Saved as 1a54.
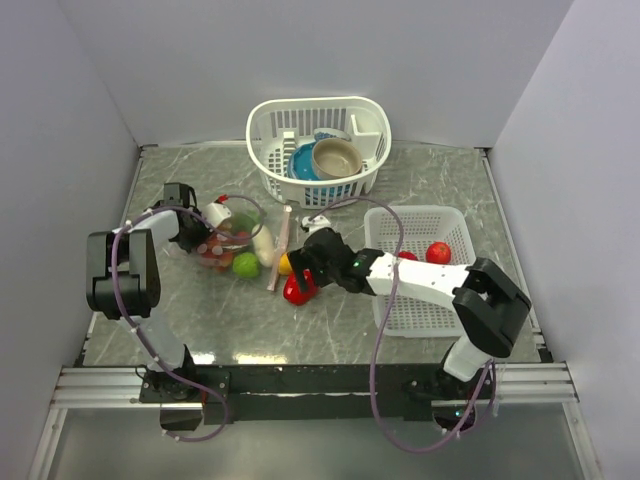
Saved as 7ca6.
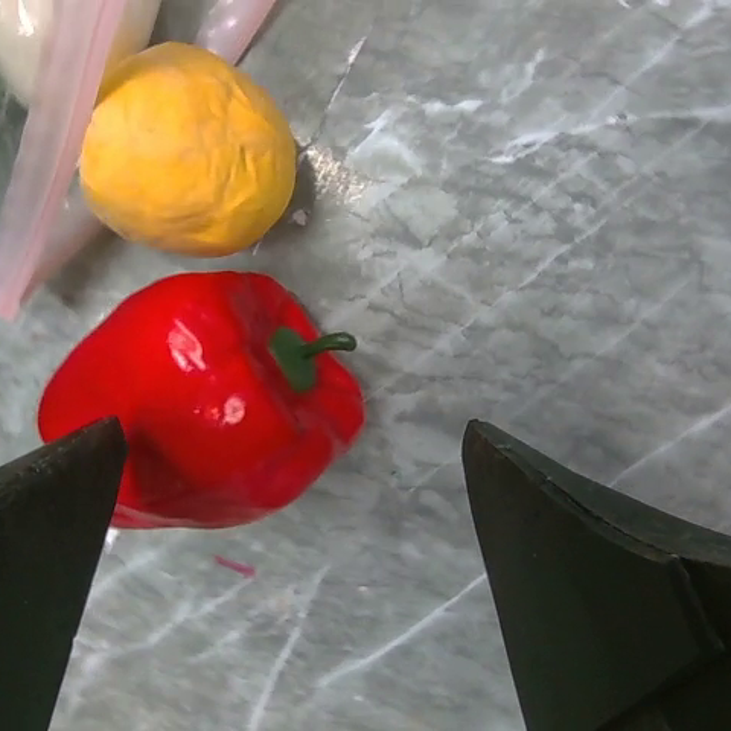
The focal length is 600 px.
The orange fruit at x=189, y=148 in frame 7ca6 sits 15.2 cm from the camera.
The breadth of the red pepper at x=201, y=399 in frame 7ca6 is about 7.1 cm.
